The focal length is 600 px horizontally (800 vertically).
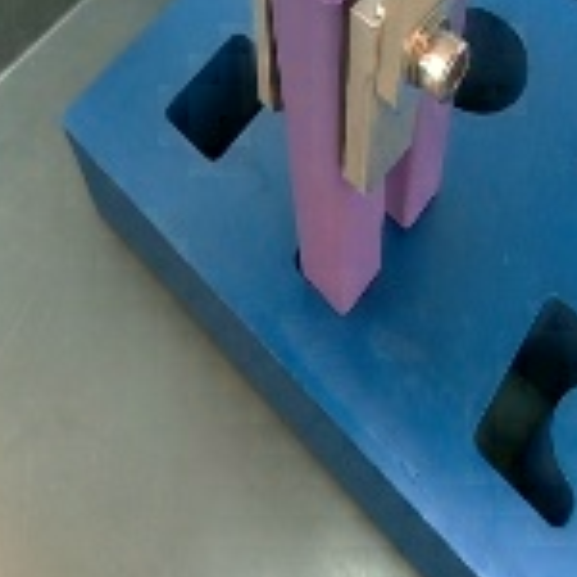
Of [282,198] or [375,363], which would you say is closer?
[375,363]

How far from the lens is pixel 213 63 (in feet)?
0.79

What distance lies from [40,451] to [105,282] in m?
0.06

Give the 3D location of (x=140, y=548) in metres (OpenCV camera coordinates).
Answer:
(-0.054, 0.071, 0.224)

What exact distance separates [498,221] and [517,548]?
0.272 feet

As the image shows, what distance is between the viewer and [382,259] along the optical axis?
206mm

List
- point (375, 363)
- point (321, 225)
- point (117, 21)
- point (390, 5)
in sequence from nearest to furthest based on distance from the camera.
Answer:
point (390, 5) → point (321, 225) → point (375, 363) → point (117, 21)

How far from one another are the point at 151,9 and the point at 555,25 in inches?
7.97

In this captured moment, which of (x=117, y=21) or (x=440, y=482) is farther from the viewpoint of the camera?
(x=117, y=21)

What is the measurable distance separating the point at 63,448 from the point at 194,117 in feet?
0.37

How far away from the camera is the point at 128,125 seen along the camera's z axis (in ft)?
0.75

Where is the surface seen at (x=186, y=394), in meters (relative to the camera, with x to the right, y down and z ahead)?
(-0.041, 0.032, 0.244)

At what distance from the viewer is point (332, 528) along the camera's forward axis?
225 millimetres

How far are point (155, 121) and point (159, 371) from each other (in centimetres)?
7.6

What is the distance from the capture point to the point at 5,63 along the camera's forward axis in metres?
0.30

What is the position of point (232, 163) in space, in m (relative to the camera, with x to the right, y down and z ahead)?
(-0.021, -0.035, 0.221)

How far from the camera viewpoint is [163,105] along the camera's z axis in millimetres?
231

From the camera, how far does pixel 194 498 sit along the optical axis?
230 mm

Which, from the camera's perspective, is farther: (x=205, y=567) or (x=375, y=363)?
(x=205, y=567)

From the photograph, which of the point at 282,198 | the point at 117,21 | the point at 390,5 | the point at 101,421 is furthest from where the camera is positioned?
the point at 117,21

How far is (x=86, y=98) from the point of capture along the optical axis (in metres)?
0.23

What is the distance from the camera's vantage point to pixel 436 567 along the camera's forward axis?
19.7 centimetres
